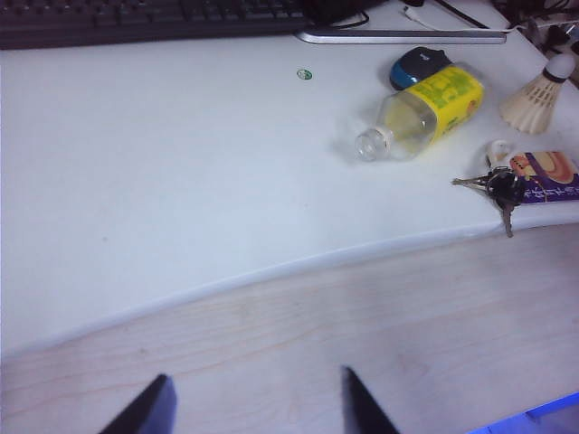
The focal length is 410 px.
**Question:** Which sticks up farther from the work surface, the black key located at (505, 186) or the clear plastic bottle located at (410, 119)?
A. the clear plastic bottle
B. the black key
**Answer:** A.

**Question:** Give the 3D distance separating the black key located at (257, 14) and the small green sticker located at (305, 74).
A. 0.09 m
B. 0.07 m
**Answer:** A.

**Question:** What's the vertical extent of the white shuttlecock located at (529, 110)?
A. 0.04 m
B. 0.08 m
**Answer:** B.

